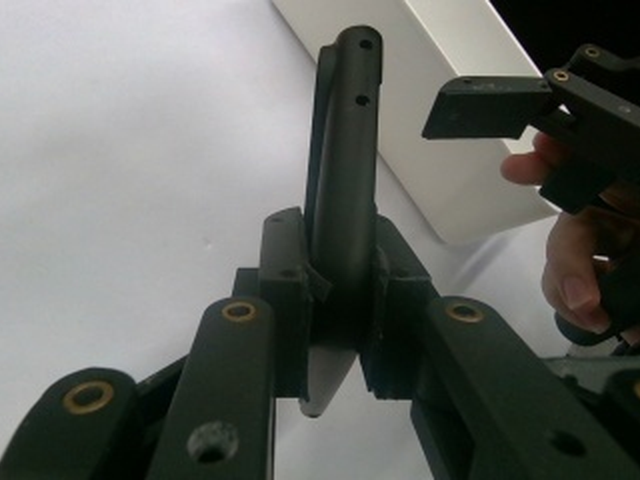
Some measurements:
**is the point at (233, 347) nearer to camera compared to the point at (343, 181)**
Yep.

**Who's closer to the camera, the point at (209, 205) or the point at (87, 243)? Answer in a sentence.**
In the depth comparison of the point at (209, 205) and the point at (87, 243), the closer one is the point at (87, 243).

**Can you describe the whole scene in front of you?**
My dark gripper jaws are closed around a long, dark object with a rounded end and two small holes, above a white surface. A pale, box-like object lies behind it. At the right, a person's hand is by another dark, jointed gripper.

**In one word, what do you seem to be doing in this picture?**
Gripping

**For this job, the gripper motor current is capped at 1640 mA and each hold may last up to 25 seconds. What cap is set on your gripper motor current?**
1640 mA

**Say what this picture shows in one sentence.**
It shows a slim dark object pinched between two black gripper jaws over a white surface, with a pale box-like object behind and a hand near a second gripper on the right.

